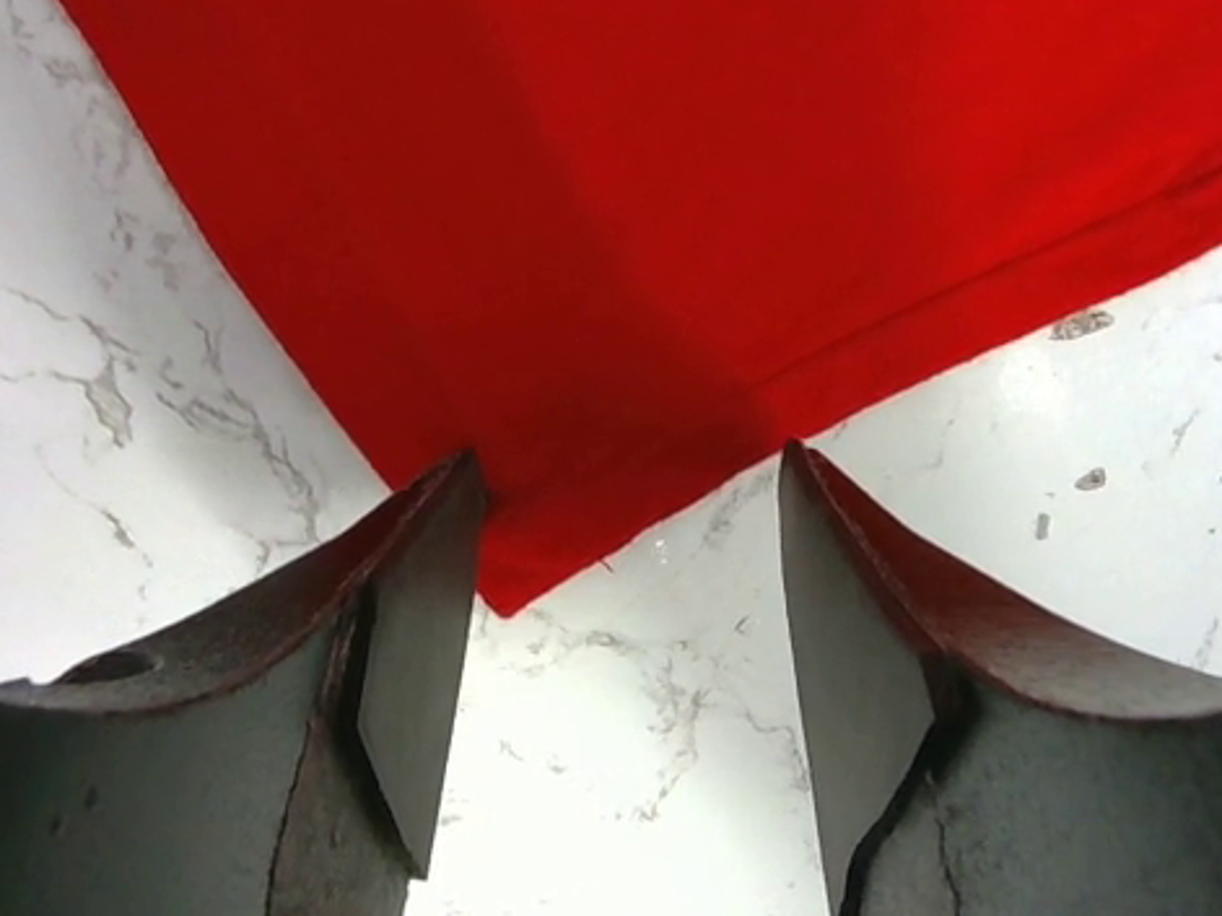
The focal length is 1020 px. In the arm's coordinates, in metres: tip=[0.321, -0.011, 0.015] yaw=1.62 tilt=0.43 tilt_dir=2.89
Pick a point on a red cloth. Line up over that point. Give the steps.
Red cloth: at (634, 92)
Going straight down, the gripper lands at: (617, 450)
Gap right in the image ≈ 0.003 m
Gap up in the image ≈ 0.055 m
Image right, in the arm's axes = (cos(yaw), sin(yaw)) = (cos(1.62), sin(1.62)) = (-0.049, 0.999)
Image up, in the arm's axes = (-sin(yaw), cos(yaw)) = (-0.999, -0.049)
Move = gap right × image right + gap up × image up = 0.003 × (-0.049, 0.999) + 0.055 × (-0.999, -0.049) = (-0.055, 0.000) m
New position = tip + move = (0.321, -0.011) + (-0.055, 0.000) = (0.266, -0.011) m
Distance to move = √((-0.055)² + 0.000²) = 0.055 m
Lined up to begin with (within 0.02 m)? 0.055 ≥ 0.02, so no
